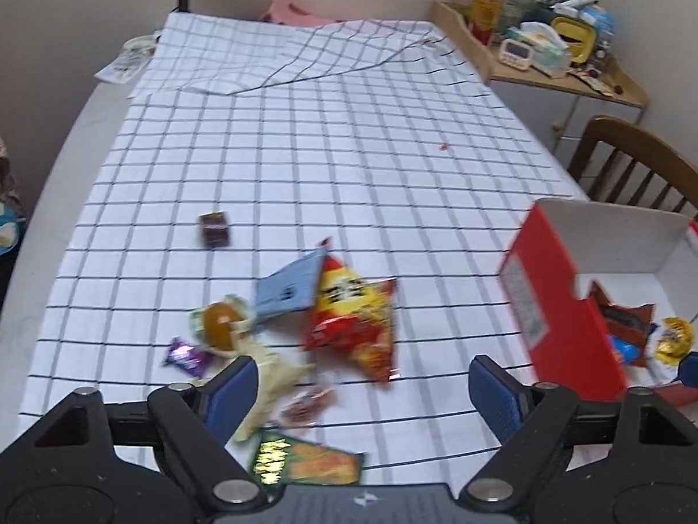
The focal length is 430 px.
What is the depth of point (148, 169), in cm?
49.7
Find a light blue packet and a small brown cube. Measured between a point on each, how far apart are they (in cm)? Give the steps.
Light blue packet: pixel (287, 288), depth: about 36.3 cm
Small brown cube: pixel (214, 228), depth: about 41.7 cm
Difference across the image: about 10.1 cm
Depth difference = 41.7 - 36.3 = 5.4 cm
Total distance = sqrt(difference across the image^2 + depth difference^2) = sqrt(10.1^2 + 5.4^2) = 11.5 cm
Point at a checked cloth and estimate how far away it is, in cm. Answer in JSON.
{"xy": [310, 151], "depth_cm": 57.6}
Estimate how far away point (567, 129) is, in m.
1.018
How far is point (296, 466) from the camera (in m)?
0.287
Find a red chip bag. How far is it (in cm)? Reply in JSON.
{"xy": [354, 317], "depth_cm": 32.6}
